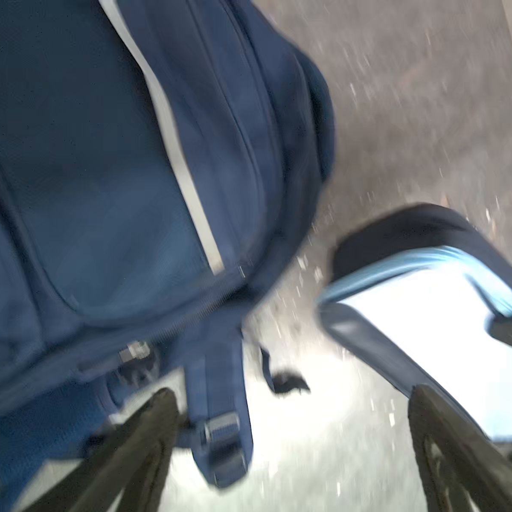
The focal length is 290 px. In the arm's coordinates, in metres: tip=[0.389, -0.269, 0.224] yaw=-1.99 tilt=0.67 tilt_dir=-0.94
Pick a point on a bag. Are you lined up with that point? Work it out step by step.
Bag: at (88, 248)
Going straight down, the gripper lands at: (222, 333)
Gap right in the image: about -0.092 m
Gap up in the image: about 0.061 m
Image right, in the arm's axes = (cos(yaw), sin(yaw)) = (cos(-1.99), sin(-1.99)) = (-0.407, -0.913)
Image up, in the arm's axes = (-sin(yaw), cos(yaw)) = (0.913, -0.407)
Move = gap right * image right + gap up * image up = -0.092 * (-0.407, -0.913) + 0.061 * (0.913, -0.407) = (0.093, 0.059) m
New position = tip + move = (0.389, -0.269) + (0.093, 0.059) = (0.482, -0.210) m
Distance to move = sqrt(0.093^2 + 0.059^2) = 0.110 m
Lined up (within 0.02 m)? 0.110 >= 0.02, so no
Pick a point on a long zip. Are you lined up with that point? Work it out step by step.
Long zip: at (168, 126)
Going straight down, the gripper lands at: (222, 333)
Gap right in the image: about -0.044 m
Gap up in the image: about 0.139 m
Image right, in the arm's axes = (cos(yaw), sin(yaw)) = (cos(-1.99), sin(-1.99)) = (-0.407, -0.913)
Image up, in the arm's axes = (-sin(yaw), cos(yaw)) = (0.913, -0.407)
Move = gap right * image right + gap up * image up = -0.044 * (-0.407, -0.913) + 0.139 * (0.913, -0.407) = (0.145, -0.016) m
New position = tip + move = (0.389, -0.269) + (0.145, -0.016) = (0.534, -0.285) m
Distance to move = sqrt(0.145^2 + (-0.016)^2) = 0.146 m
Lined up (within 0.02 m)? 0.146 >= 0.02, so no
